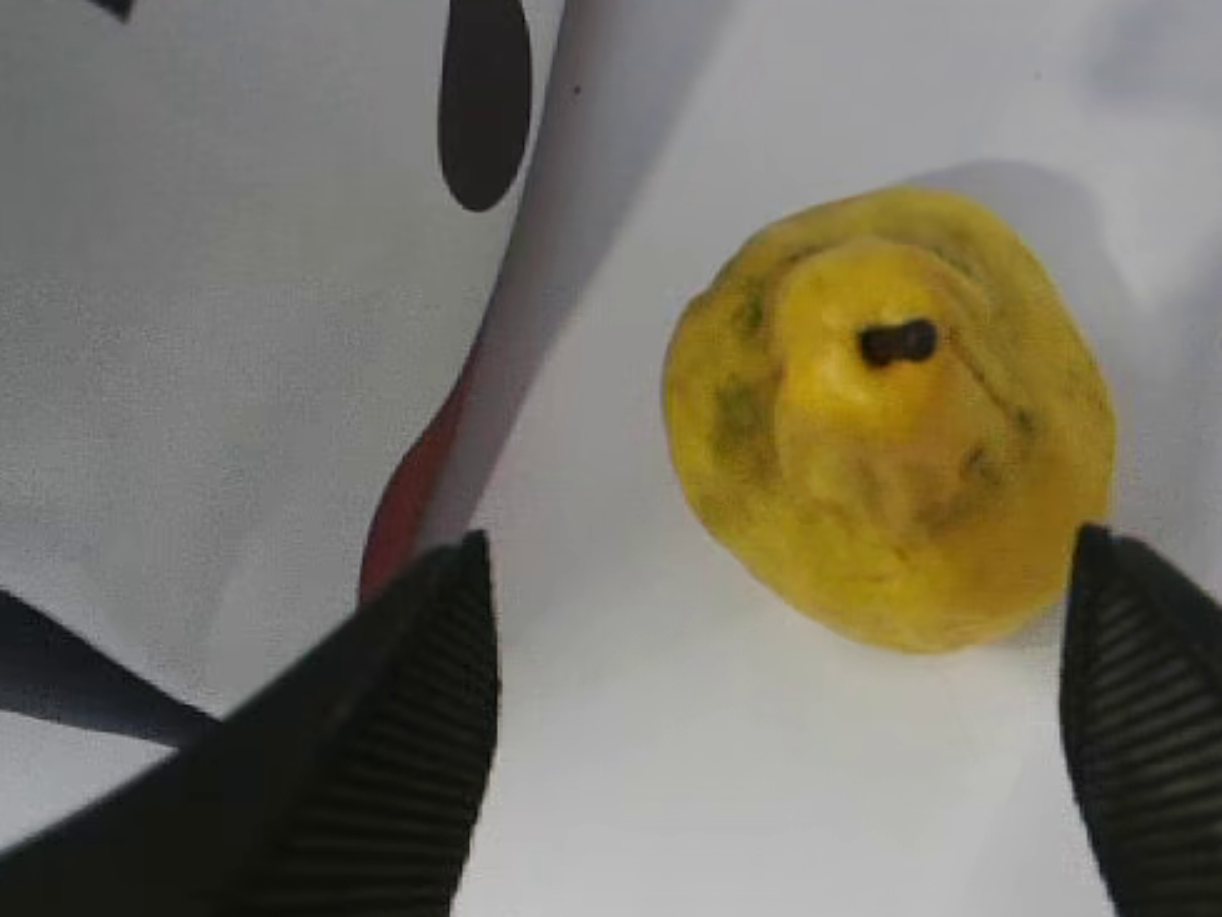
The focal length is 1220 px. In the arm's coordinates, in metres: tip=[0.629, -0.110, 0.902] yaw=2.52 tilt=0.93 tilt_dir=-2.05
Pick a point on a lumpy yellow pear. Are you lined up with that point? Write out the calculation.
Lumpy yellow pear: at (890, 418)
Where the gripper would land if it went straight down: (873, 772)
Gap right in the image ~ 0.012 m
Gap up in the image ~ 0.026 m
Image right, in the arm's axes = (cos(yaw), sin(yaw)) = (cos(2.52), sin(2.52)) = (-0.813, 0.582)
Image up, in the arm's axes = (-sin(yaw), cos(yaw)) = (-0.582, -0.813)
Move = gap right * image right + gap up * image up = 0.012 * (-0.813, 0.582) + 0.026 * (-0.582, -0.813) = (-0.025, -0.014) m
Goal = tip + move = (0.629, -0.110) + (-0.025, -0.014) = (0.604, -0.124) m
Length of the move = sqrt((-0.025)**2 + (-0.014)**2) = 0.029 m
Lined up (within 0.02 m)? 0.029 >= 0.02, so no
